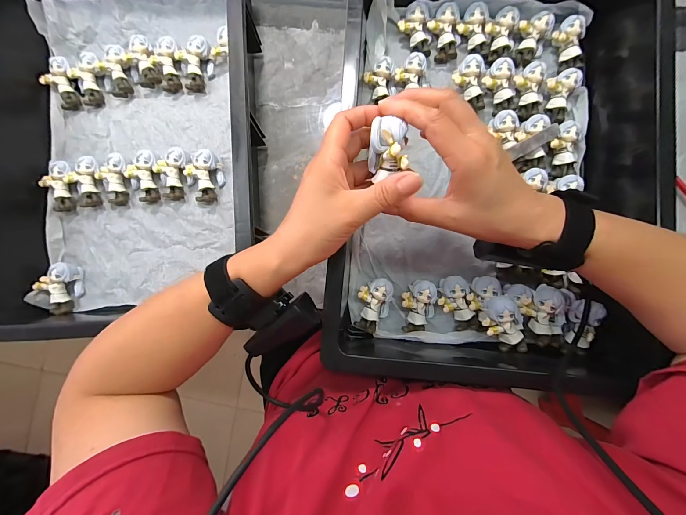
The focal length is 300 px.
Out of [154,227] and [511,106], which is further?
[154,227]

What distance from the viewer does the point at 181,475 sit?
208 millimetres

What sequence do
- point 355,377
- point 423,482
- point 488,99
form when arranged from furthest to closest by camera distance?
point 488,99, point 355,377, point 423,482

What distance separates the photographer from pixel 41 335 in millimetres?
335

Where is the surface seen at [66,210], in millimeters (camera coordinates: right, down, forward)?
(-362, -61, 392)

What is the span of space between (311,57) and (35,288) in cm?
45.2

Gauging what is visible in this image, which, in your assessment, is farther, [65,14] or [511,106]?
[65,14]

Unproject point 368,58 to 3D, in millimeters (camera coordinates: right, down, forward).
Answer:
(33, -248, 373)

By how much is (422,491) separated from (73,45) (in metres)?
0.634

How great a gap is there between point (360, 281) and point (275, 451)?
0.190 m

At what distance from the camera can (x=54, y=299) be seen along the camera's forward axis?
1.220 ft

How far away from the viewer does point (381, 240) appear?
365 millimetres

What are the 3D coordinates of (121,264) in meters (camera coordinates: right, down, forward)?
(-0.280, 0.009, 0.379)

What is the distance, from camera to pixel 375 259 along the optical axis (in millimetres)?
362

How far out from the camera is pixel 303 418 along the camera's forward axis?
0.889 ft

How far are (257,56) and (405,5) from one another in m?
0.195

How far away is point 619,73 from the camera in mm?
338

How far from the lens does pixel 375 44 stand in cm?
36.7

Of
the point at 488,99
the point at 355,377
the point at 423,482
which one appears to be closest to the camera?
the point at 423,482

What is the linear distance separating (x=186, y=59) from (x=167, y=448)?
41.5 centimetres

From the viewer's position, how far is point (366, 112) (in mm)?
225

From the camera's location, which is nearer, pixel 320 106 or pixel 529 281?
pixel 529 281

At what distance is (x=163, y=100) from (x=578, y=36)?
511mm
